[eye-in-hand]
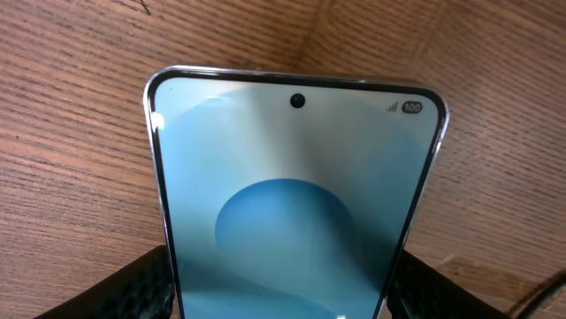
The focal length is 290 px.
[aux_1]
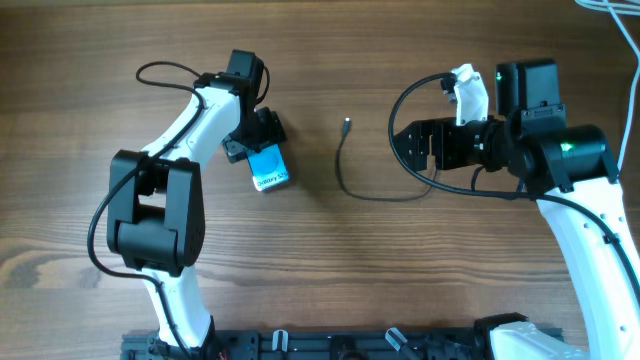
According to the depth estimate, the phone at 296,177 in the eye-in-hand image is seven centimetres from the camera.
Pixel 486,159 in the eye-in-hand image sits twelve centimetres from the camera.
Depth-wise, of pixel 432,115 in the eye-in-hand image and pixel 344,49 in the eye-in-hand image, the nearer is pixel 432,115 in the eye-in-hand image.
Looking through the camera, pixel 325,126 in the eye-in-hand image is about seven centimetres away.
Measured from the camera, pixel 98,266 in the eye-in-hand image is eleven centimetres away.
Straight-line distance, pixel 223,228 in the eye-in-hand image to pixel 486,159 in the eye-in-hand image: eleven centimetres.
